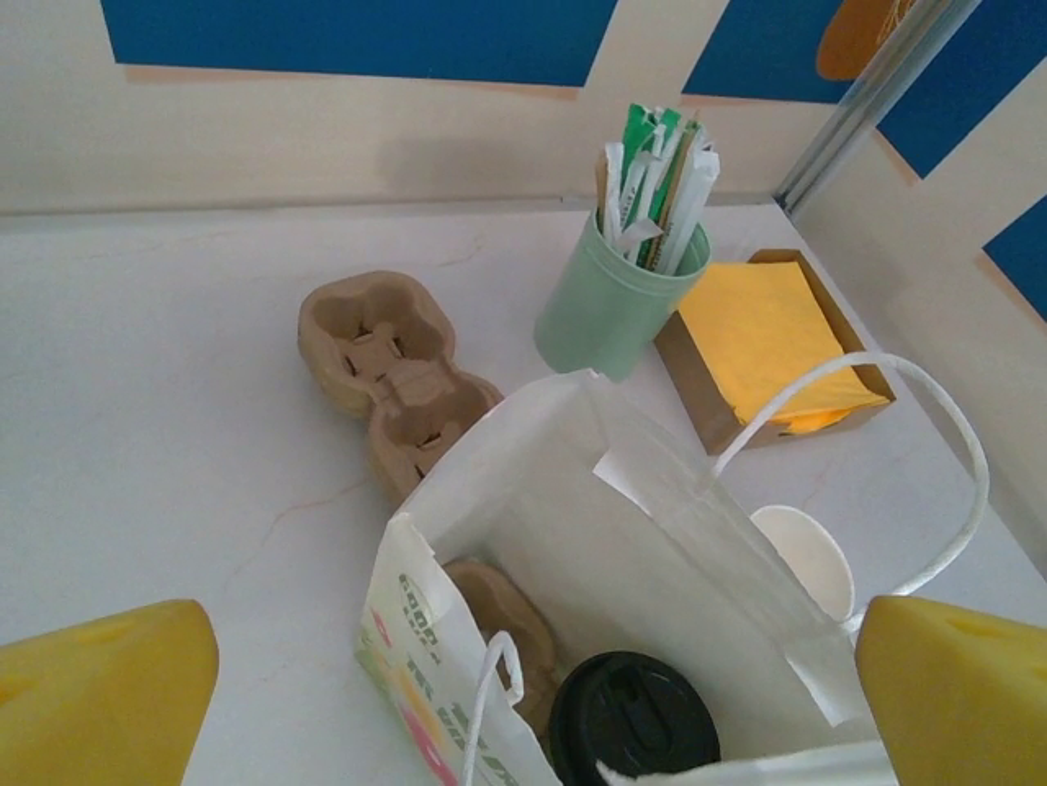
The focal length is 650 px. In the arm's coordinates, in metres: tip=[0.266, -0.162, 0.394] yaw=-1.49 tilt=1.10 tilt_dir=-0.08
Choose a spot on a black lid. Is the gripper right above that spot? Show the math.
Black lid: pixel (627, 711)
Going straight down, the gripper lands: below the image
Error right in the image ≈ 0.122 m
Error up in the image ≈ 0.031 m
Image right, in the arm's axes = (cos(yaw), sin(yaw)) = (cos(-1.49), sin(-1.49)) = (0.081, -0.997)
Image up, in the arm's axes = (-sin(yaw), cos(yaw)) = (0.997, 0.081)
Move = error right × image right + error up × image up = 0.122 × (0.081, -0.997) + 0.031 × (0.997, 0.081) = (0.041, -0.119) m
Target = tip + move = (0.266, -0.162) + (0.041, -0.119) = (0.307, -0.281) m
Distance to move = √(0.041² + (-0.119)²) = 0.126 m
Lined up (within 0.02 m)? 0.126 ≥ 0.02, so no
